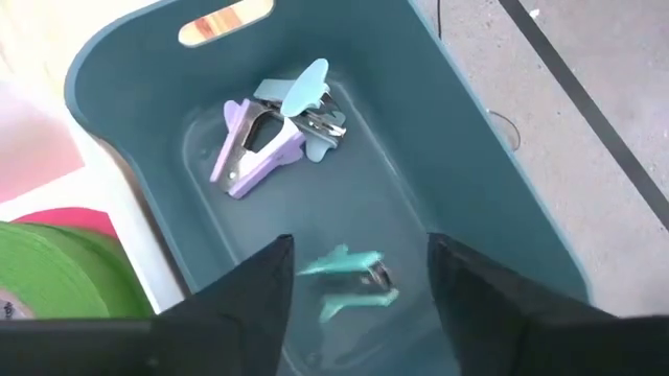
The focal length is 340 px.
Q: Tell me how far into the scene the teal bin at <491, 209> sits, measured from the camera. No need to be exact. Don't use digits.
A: Seventeen centimetres
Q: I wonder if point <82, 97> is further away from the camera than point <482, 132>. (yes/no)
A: No
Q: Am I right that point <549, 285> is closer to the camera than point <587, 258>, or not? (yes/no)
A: Yes
